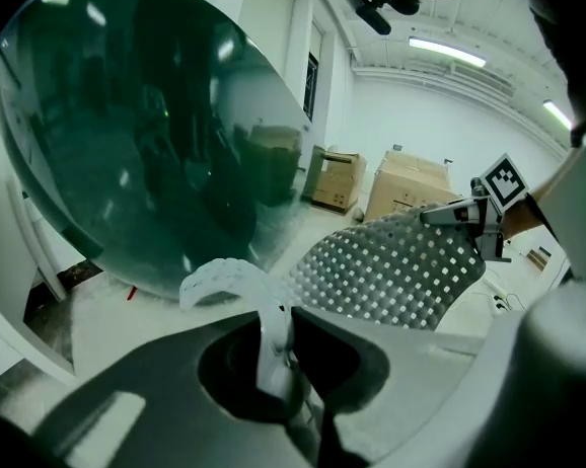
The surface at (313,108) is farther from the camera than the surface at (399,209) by 1.0 meters.
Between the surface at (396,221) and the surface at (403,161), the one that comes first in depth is the surface at (396,221).
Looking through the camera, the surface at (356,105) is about 2.4 meters away.
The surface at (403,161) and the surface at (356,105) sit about 2.5 meters from each other.
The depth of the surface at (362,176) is 1.5 meters.
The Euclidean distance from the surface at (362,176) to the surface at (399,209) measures 0.8 meters.
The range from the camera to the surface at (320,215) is 1.3 meters.
